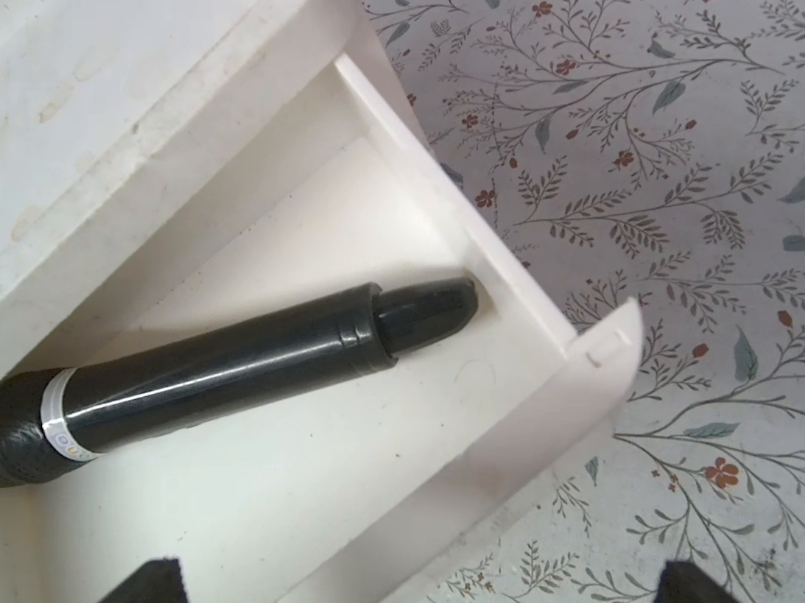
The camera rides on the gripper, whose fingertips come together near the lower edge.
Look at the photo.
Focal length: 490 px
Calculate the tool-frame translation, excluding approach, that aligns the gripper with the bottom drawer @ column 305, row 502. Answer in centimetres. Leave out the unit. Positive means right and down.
-4.5, 5.7
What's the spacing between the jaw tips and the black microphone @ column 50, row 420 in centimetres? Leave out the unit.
17.5
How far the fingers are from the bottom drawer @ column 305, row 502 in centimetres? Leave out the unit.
10.4
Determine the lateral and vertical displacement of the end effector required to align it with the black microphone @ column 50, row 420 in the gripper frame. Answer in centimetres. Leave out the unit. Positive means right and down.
-14.6, 3.4
